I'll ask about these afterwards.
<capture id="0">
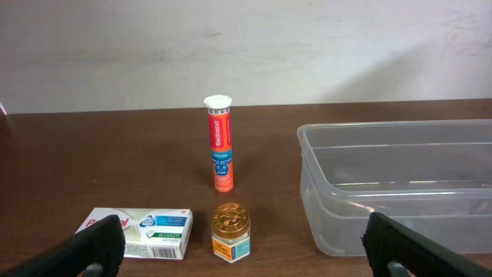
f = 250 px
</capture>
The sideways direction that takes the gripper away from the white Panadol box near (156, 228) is right.
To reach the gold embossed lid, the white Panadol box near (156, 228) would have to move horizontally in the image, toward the right.
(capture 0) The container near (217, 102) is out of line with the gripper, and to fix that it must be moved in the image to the right.
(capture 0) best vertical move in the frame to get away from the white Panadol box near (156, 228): up
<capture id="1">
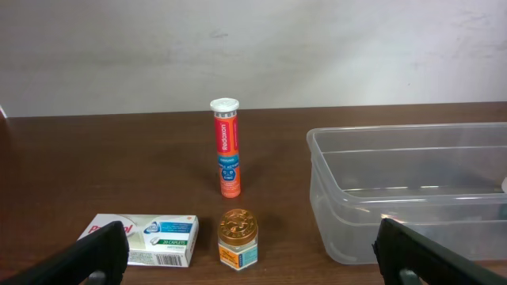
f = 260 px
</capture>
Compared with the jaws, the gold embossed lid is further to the left in the image.
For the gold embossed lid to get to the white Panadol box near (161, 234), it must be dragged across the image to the left.
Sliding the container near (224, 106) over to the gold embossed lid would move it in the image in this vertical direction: down.
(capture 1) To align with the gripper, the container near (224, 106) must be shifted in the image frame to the right.
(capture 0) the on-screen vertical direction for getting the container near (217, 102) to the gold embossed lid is down
